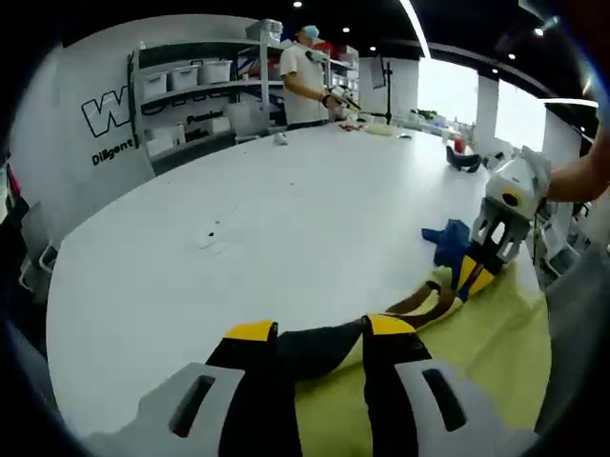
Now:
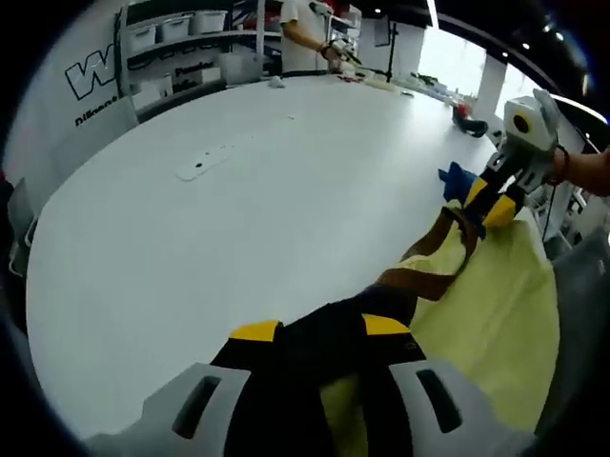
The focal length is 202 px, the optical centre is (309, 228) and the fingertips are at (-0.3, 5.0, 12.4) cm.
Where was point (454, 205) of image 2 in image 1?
[441, 272]
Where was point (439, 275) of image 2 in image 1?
[420, 315]
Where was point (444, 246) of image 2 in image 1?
[422, 306]
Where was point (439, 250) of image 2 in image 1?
[418, 309]
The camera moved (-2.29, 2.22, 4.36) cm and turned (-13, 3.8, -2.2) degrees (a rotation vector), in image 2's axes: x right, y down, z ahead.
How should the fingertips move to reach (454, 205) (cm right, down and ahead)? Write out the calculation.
In image 1: (441, 272)
Lens distortion: too large to triangulate
Depth ≈ 20.0 cm
Right of the camera ≈ 17.7 cm
Down from the camera ≈ -2.8 cm
From the fingertips = (right, down, depth) − fingertips = (17.7, -2.8, 20.0) − (-0.3, 5.0, 12.4) = (18.0, -7.8, 7.6) cm
Between the fingers? no
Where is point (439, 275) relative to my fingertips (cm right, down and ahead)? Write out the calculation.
In image 1: (420, 315)
Lens distortion: too large to triangulate
Depth ≈ 13.3 cm
Right of the camera ≈ 10.3 cm
Down from the camera ≈ 3.8 cm
From the fingertips = (right, down, depth) − fingertips = (10.3, 3.8, 13.3) − (-0.3, 5.0, 12.4) = (10.6, -1.2, 0.9) cm
Between the fingers? no
